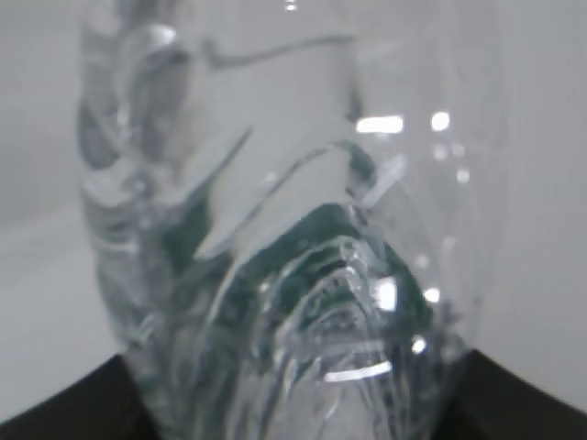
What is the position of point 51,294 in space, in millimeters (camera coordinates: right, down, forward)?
(-175, 65, 326)

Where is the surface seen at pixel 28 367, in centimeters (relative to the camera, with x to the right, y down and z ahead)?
(-18.7, 11.5, 31.7)

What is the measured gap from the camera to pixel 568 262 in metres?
0.31

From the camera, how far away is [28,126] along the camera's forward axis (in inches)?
11.55

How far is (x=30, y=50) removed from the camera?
0.29 metres

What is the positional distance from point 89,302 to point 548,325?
335 millimetres

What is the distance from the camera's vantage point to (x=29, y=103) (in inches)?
11.49

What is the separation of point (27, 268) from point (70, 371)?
0.10m

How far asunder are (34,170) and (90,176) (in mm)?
35

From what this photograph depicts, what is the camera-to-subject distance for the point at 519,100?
334mm

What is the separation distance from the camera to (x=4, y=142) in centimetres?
28.1

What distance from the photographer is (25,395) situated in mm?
318

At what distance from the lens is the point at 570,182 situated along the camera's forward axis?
31.2 centimetres

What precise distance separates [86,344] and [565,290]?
0.35 metres

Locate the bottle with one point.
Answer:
[284,238]
